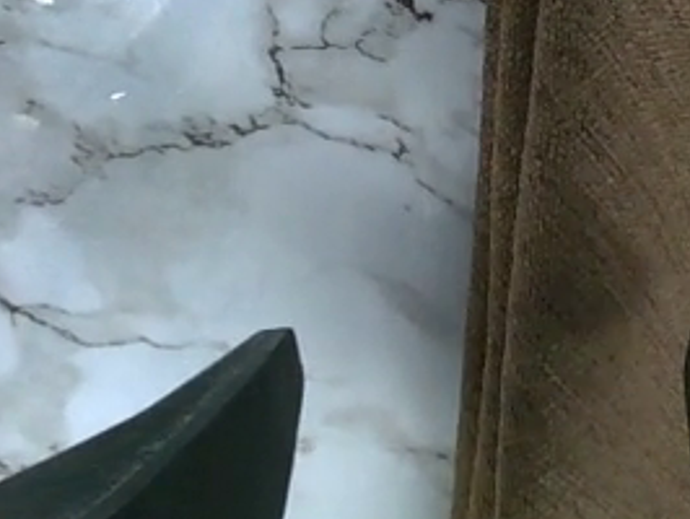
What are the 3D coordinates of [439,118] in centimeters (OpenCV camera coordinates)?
(1.6, -2.3, 16.7)

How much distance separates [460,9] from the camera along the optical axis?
15.8 cm

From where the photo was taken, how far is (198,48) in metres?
0.162

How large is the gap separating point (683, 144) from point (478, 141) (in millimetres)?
34

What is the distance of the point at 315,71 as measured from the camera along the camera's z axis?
0.536 feet

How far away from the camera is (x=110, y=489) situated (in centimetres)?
9.5

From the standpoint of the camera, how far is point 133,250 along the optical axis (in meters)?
0.180

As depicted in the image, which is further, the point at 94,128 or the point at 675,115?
the point at 94,128

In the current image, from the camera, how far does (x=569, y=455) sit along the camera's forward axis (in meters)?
0.172

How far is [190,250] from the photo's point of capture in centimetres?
17.9

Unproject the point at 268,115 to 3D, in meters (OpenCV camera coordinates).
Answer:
(-0.012, -0.023, 0.167)

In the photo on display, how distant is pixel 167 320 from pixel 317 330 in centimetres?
2.6

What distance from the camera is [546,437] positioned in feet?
0.556

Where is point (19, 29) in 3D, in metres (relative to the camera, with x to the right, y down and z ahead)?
(-0.048, -0.035, 0.162)

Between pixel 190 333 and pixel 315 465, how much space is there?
0.121 ft

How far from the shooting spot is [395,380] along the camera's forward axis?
0.192 m

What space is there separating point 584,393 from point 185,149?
77mm

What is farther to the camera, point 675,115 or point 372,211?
point 372,211

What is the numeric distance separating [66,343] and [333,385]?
47 millimetres

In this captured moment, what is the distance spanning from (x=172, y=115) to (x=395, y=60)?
1.43 inches

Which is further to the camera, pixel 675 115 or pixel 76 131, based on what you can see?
pixel 76 131
